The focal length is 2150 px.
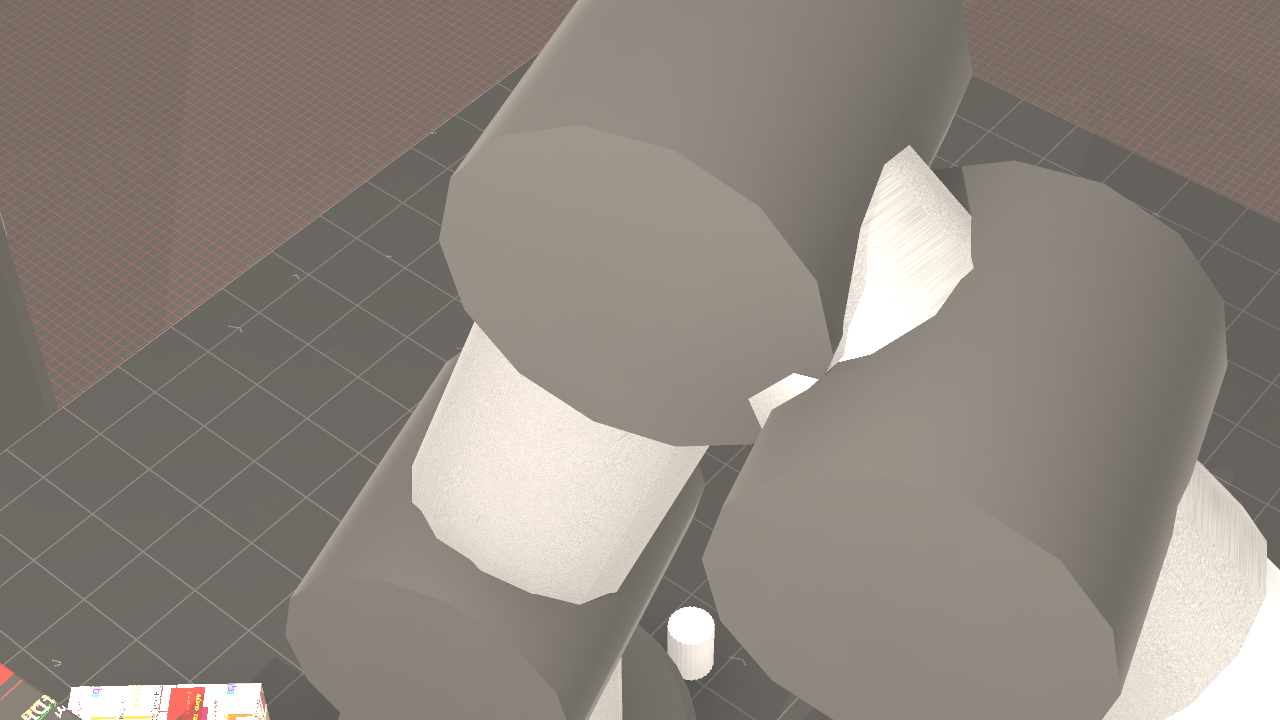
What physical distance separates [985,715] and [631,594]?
199mm

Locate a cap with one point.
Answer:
(691, 642)

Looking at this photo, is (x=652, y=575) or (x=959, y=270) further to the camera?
(x=652, y=575)

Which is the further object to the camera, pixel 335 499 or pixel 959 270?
pixel 335 499

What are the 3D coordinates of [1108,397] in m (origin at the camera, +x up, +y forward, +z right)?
(-0.009, 0.495, 0.108)

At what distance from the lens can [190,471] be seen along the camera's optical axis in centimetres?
92.2

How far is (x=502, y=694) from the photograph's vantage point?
2.191ft

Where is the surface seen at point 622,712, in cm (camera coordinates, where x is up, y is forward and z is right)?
(-13.0, 79.6, -0.6)

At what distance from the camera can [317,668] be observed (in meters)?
0.704

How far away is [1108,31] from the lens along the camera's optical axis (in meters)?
2.452

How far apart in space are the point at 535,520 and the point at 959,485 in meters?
0.189

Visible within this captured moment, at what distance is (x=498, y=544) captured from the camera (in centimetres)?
64.0

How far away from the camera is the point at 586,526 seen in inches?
24.61

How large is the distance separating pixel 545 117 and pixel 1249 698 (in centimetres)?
23.0

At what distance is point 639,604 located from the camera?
2.299 feet

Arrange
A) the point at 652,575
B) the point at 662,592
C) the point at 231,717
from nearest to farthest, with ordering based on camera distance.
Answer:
the point at 652,575 < the point at 231,717 < the point at 662,592

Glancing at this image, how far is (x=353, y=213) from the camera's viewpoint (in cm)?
103.2

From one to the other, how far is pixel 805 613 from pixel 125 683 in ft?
1.370
